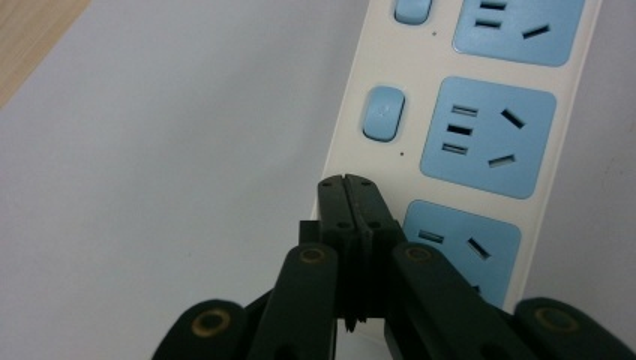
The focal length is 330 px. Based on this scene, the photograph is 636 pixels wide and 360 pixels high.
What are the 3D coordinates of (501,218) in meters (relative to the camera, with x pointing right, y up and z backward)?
(0.057, -0.012, -0.100)

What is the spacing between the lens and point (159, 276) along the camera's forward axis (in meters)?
0.162

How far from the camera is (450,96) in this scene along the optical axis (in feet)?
0.351

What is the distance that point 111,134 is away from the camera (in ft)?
0.583

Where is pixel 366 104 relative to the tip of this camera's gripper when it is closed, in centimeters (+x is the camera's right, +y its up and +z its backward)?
(0.7, 3.4, 0.0)

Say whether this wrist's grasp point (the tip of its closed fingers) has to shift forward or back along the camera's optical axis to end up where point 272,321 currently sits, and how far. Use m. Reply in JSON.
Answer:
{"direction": "back", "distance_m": 0.060}

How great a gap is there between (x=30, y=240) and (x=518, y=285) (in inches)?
9.49

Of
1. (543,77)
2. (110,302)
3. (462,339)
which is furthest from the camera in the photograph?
(110,302)

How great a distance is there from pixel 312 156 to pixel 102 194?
11.9 centimetres

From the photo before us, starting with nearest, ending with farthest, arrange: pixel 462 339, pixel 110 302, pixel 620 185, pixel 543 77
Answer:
pixel 462 339
pixel 543 77
pixel 620 185
pixel 110 302

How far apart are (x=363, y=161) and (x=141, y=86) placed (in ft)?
0.446

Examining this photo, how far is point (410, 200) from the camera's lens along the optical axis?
107mm

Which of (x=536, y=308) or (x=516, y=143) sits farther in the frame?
(x=516, y=143)

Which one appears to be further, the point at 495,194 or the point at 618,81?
the point at 618,81

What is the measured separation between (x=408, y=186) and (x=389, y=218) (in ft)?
0.105

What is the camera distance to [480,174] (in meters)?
0.103

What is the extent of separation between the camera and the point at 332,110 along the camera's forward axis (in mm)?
149

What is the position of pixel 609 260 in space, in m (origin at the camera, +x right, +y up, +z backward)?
(0.108, -0.030, -0.120)

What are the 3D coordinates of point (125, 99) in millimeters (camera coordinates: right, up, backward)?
(-106, 44, -178)

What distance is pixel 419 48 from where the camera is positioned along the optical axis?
0.365 ft

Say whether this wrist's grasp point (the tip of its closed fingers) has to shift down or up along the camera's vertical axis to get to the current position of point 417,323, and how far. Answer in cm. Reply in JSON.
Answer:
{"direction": "down", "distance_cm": 1.9}

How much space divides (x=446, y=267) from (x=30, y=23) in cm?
31.1

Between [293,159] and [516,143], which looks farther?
[293,159]

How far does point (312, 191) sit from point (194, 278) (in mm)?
73

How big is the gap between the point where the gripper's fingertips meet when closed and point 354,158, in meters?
0.015

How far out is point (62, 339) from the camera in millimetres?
173

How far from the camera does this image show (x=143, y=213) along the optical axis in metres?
0.168
